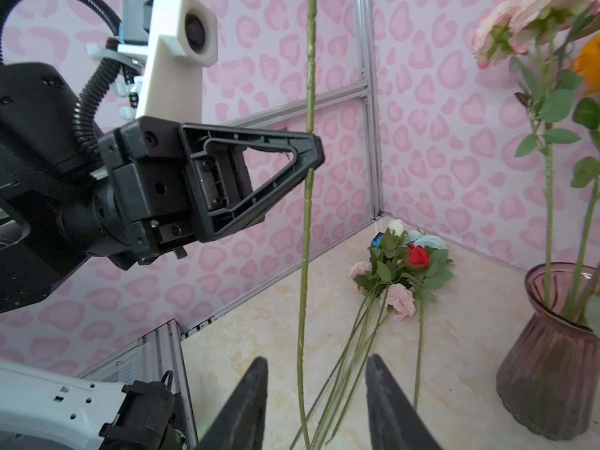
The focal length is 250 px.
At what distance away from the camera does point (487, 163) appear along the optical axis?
55.2 cm

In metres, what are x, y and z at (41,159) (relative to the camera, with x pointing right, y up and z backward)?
(-0.158, 0.037, -0.165)

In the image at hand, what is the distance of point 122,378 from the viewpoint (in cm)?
57.5

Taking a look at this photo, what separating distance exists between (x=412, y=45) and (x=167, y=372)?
33.46 inches

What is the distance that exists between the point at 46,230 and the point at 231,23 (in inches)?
21.42

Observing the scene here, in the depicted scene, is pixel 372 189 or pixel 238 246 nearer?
pixel 238 246

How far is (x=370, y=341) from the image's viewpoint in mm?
497

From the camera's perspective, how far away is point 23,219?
182 mm

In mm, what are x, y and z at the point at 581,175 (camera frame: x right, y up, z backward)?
(305, 50, -252)

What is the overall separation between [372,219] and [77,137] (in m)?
0.84

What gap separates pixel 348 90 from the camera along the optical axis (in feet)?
2.29

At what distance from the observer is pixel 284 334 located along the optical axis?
1.856 ft

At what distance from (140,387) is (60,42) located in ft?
1.75

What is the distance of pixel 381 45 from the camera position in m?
0.67

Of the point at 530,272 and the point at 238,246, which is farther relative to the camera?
the point at 238,246

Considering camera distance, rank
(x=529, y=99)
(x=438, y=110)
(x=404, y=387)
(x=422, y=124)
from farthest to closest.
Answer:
1. (x=422, y=124)
2. (x=438, y=110)
3. (x=404, y=387)
4. (x=529, y=99)

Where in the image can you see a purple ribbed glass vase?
(554, 350)

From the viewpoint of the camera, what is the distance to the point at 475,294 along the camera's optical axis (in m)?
0.53
